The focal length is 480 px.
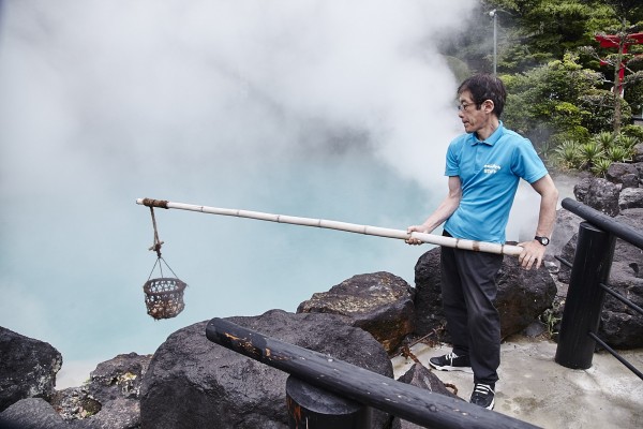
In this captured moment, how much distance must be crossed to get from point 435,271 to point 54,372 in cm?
343

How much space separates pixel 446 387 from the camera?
2891 mm

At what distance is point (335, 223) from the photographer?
2.91m

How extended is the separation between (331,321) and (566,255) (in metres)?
3.50

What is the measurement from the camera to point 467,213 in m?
2.69

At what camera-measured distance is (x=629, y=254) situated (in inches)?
189

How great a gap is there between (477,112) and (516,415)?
5.74 feet

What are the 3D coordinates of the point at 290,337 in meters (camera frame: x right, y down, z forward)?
(-0.17, 0.68, 2.69)

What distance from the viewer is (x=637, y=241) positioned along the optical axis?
2.36 metres

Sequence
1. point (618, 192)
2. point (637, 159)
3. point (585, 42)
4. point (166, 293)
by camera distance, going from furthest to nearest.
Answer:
1. point (585, 42)
2. point (637, 159)
3. point (618, 192)
4. point (166, 293)

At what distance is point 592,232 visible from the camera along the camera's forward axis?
2877 millimetres

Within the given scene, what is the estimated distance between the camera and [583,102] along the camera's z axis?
14.5m

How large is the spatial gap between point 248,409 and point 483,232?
5.02ft

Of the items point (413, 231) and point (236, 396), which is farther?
point (413, 231)

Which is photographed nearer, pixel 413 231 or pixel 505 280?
pixel 413 231

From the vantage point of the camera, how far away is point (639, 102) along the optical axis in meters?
16.1

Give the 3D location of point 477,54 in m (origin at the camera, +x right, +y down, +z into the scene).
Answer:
(5.87, -6.03, 18.17)

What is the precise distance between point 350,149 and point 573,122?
6.64 m

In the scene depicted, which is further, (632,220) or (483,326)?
(632,220)

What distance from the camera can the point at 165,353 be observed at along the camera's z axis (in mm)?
2598

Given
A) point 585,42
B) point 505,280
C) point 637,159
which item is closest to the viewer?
point 505,280

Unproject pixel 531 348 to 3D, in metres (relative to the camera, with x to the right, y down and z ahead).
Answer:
(1.53, 0.97, 3.53)

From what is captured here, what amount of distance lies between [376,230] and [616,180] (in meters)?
9.09
